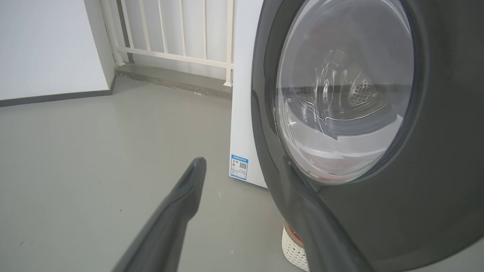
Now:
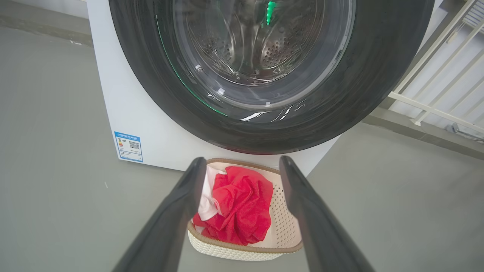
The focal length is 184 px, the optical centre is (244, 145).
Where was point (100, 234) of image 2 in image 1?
[216, 229]
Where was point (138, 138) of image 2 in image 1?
[247, 160]
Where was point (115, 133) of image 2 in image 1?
[232, 155]
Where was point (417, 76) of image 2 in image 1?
out of view
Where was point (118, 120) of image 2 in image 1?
[235, 146]
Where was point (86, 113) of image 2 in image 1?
[205, 142]
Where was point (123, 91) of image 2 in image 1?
[244, 126]
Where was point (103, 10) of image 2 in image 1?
[242, 75]
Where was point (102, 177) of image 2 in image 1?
[217, 188]
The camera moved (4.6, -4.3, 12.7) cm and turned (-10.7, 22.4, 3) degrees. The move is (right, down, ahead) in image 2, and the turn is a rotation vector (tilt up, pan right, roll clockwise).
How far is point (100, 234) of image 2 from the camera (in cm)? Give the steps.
In image 1: (216, 229)
Lens distortion: too large to triangulate
Depth by eye ≈ 44.0 cm
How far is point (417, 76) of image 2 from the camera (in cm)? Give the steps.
In image 1: out of view, so can't triangulate
Depth by eye ≈ 132.0 cm
